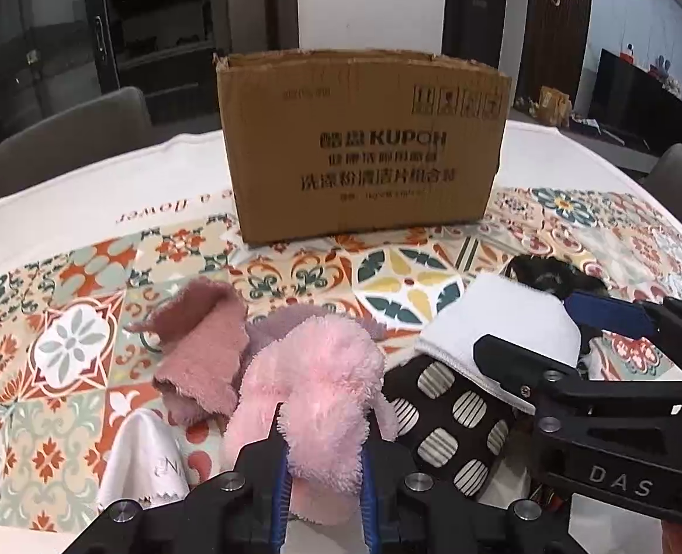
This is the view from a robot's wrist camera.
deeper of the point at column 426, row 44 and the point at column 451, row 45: The point at column 451, row 45
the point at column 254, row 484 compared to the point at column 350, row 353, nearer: The point at column 254, row 484
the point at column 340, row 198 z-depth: 29 cm
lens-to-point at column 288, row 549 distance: 13 cm
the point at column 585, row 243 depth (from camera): 34 cm
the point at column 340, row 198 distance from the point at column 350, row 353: 20 cm
